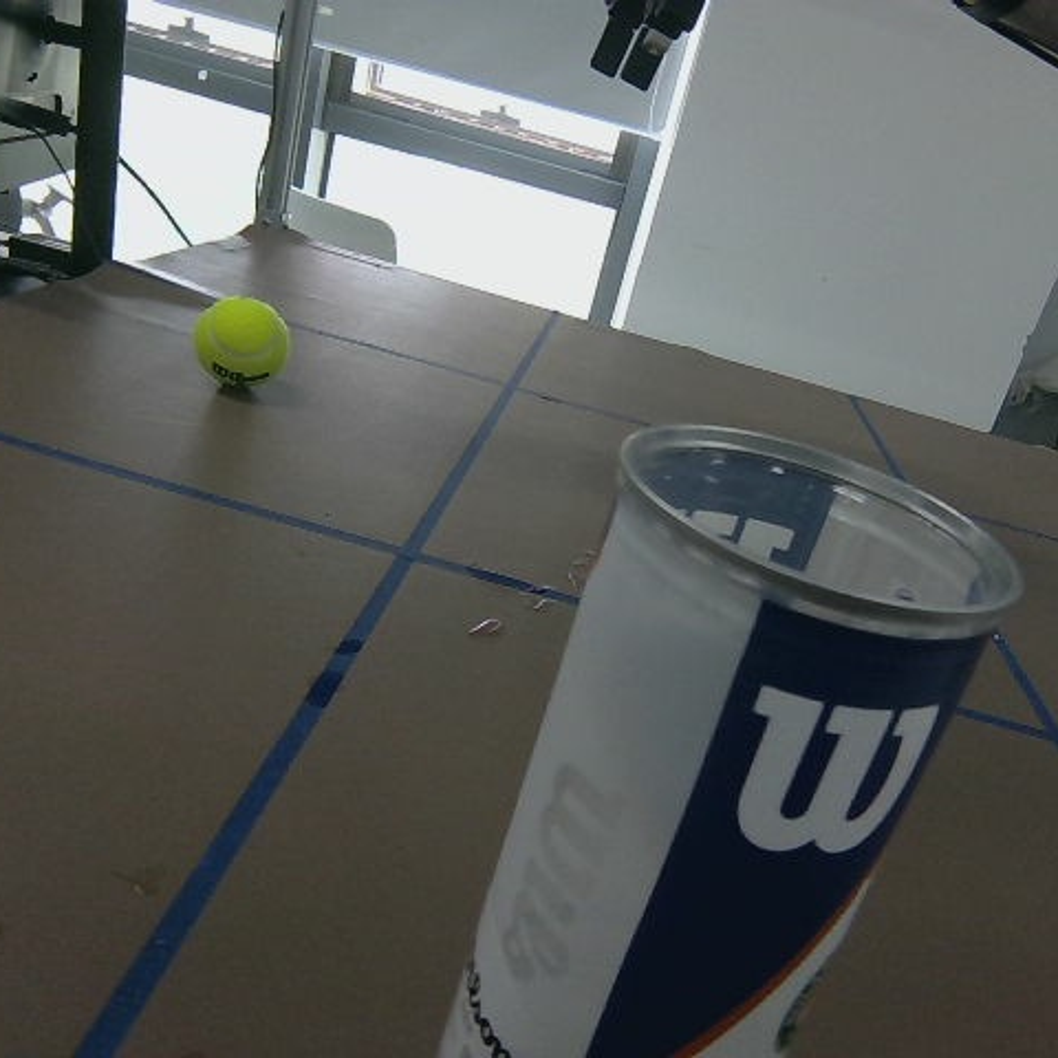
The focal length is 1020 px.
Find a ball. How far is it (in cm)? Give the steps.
Location: (243, 336)
Edge pixels: (195, 341), (289, 341)
Size in the image = 289 - 195 = 94 px
True size ≈ 6.7 cm
Depth = focal length · true size / size in the image = 1020 · 6.7 / 94 = 72.7 cm
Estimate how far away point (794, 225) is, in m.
2.372
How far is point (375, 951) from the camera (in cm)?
33.8
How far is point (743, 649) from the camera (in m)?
0.167
